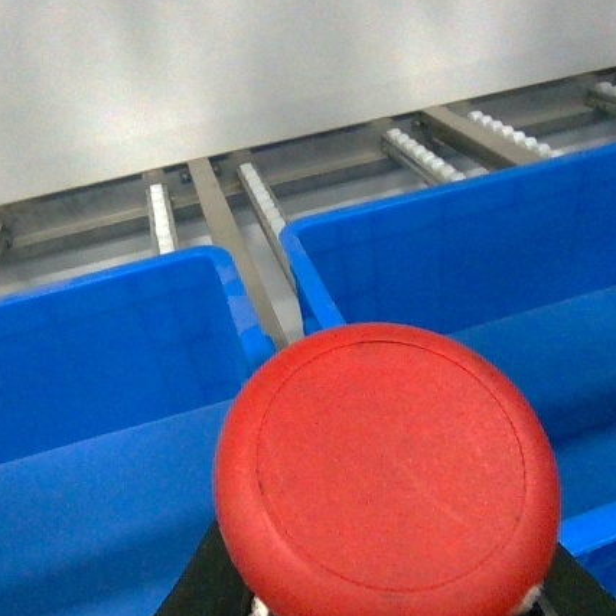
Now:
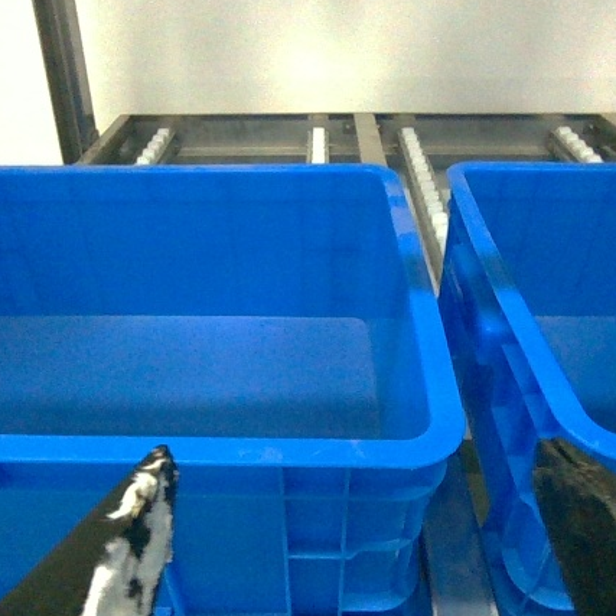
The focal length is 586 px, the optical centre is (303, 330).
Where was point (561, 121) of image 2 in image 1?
[389, 124]
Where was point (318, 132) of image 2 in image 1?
[155, 189]
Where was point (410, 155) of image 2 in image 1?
[253, 192]
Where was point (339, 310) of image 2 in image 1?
[213, 397]
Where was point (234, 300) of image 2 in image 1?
[96, 419]
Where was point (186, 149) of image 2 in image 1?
[20, 238]
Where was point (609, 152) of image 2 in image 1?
[439, 143]
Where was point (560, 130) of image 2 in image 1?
[390, 133]
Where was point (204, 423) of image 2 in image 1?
[92, 577]
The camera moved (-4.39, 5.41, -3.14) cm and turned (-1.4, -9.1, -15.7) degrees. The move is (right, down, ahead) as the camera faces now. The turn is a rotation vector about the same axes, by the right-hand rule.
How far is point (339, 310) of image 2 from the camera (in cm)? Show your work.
In image 1: (213, 397)
Lens distortion: small
Corrected for the turn = (213, 397) rotated by (1.4, 9.1, 15.7) degrees = (293, 368)
Parallax in y = 368 - 310 = 58 px
Pixels from centre = 368 - 330 = 38 px
Depth = (focal length * move down - pixels from centre * move ahead) / parallax = (586 * 5.41 - 38 * (-3.14)) / 58 = (3170.26 - (-119.32)) / 58 = 3289.58 / 58 = 56.7 cm
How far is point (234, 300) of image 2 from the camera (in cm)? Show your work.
In image 1: (96, 419)
Lens distortion: small
Corrected for the turn = (96, 419) rotated by (1.4, 9.1, 15.7) degrees = (182, 357)
Parallax in y = 357 - 300 = 57 px
Pixels from centre = 357 - 330 = 27 px
Depth = (focal length * move down - pixels from centre * move ahead) / parallax = (586 * 5.41 - 27 * (-3.14)) / 57 = (3170.26 - (-84.78)) / 57 = 3255.04 / 57 = 57.1 cm
